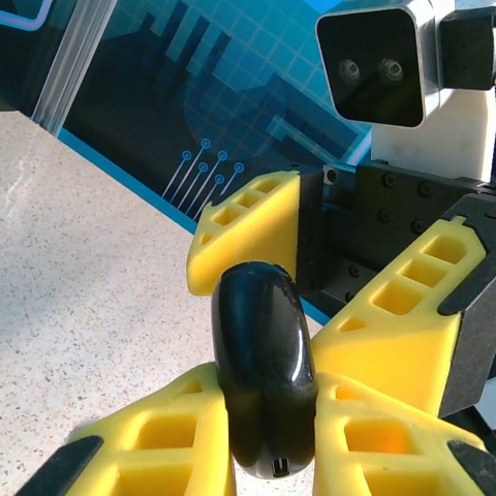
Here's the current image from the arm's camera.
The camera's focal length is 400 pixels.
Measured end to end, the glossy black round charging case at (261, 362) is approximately 0.044 m.
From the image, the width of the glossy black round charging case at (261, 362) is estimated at 0.019 m.
